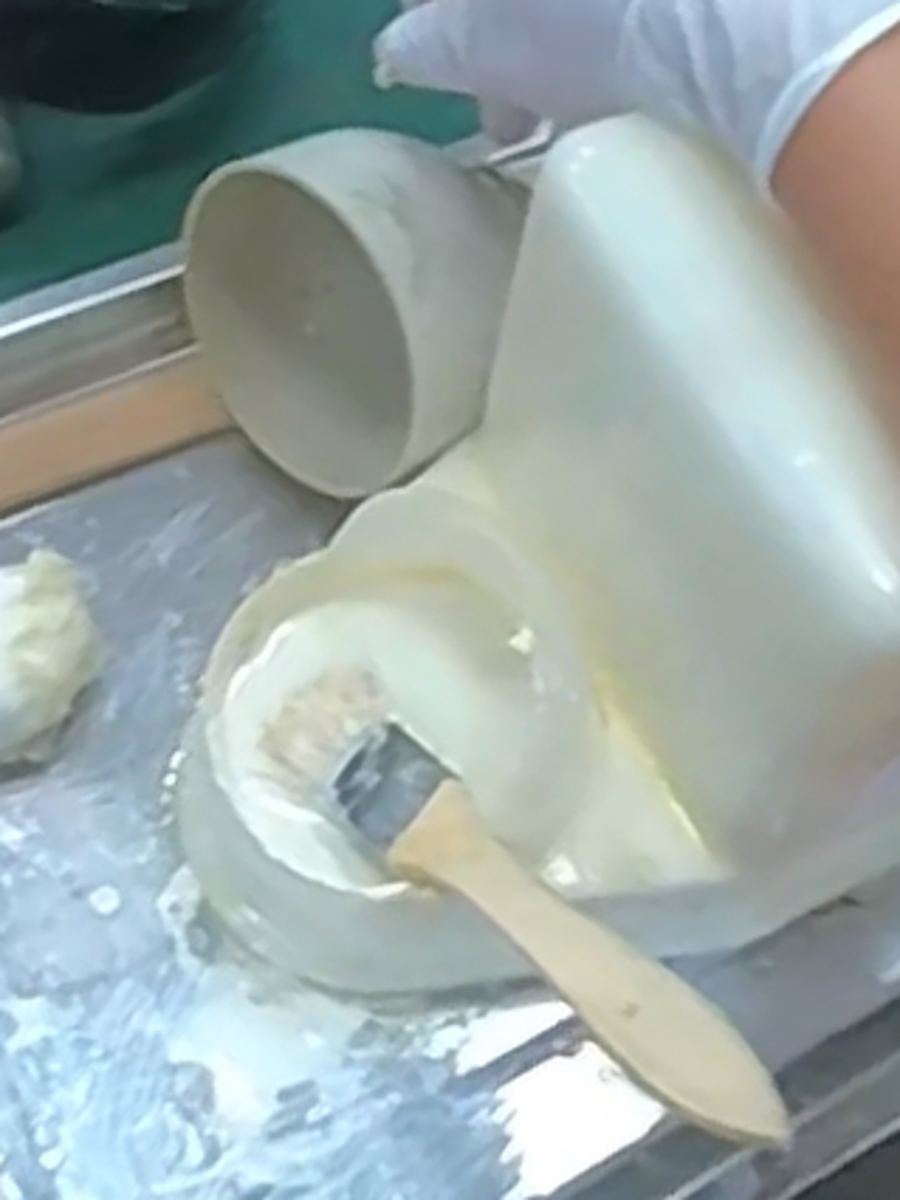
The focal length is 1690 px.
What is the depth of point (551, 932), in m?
0.33
